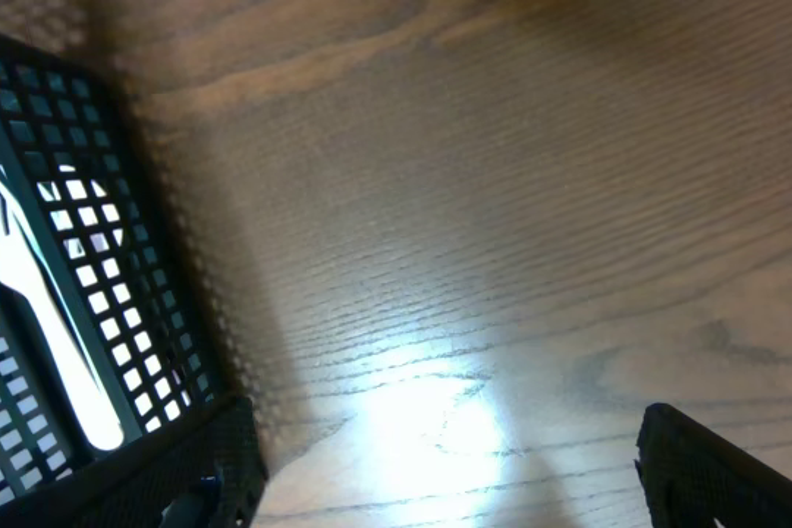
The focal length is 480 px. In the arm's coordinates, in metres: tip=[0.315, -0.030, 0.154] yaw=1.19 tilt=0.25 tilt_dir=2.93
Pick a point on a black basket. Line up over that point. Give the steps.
Black basket: at (52, 131)
Spot straight below the gripper: (458, 269)
Error right in the picture ≈ -0.173 m
Error up in the picture ≈ 0.069 m
Picture right, in the arm's axes = (cos(yaw), sin(yaw)) = (cos(1.19), sin(1.19)) = (0.372, 0.928)
Picture up, in the arm's axes = (-sin(yaw), cos(yaw)) = (-0.928, 0.372)
Move = error right · picture right + error up · picture up = -0.173 · (0.372, 0.928) + 0.069 · (-0.928, 0.372) = (-0.128, -0.135) m
New position = tip + move = (0.315, -0.030) + (-0.128, -0.135) = (0.187, -0.165) m
Length of the move = √((-0.128)² + (-0.135)²) = 0.186 m
Lined up before moving (within 0.02 m)? 0.186 ≥ 0.02, so no
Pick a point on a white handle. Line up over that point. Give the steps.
White handle: at (93, 409)
Spot straight below the gripper: (458, 269)
Error right in the picture ≈ -0.217 m
Error up in the picture ≈ -0.088 m
Picture right, in the arm's axes = (cos(yaw), sin(yaw)) = (cos(1.19), sin(1.19)) = (0.372, 0.928)
Picture up, in the arm's axes = (-sin(yaw), cos(yaw)) = (-0.928, 0.372)
Move = error right · picture right + error up · picture up = -0.217 · (0.372, 0.928) + (-0.088) · (-0.928, 0.372) = (0.001, -0.234) m
New position = tip + move = (0.315, -0.030) + (0.001, -0.234) = (0.316, -0.264) m
Length of the move = √(0.001² + (-0.234)²) = 0.234 m
Lined up before moving (within 0.02 m)? 0.234 ≥ 0.02, so no
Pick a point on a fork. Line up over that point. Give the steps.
Fork: at (9, 257)
Spot straight below the gripper: (458, 269)
Error right in the picture ≈ -0.248 m
Error up in the picture ≈ 0.005 m
Picture right, in the arm's axes = (cos(yaw), sin(yaw)) = (cos(1.19), sin(1.19)) = (0.372, 0.928)
Picture up, in the arm's axes = (-sin(yaw), cos(yaw)) = (-0.928, 0.372)
Move = error right · picture right + error up · picture up = -0.248 · (0.372, 0.928) + 0.005 · (-0.928, 0.372) = (-0.097, -0.228) m
New position = tip + move = (0.315, -0.030) + (-0.097, -0.228) = (0.218, -0.258) m
Length of the move = √((-0.097)² + (-0.228)²) = 0.248 m
Lined up before moving (within 0.02 m)? 0.248 ≥ 0.02, so no
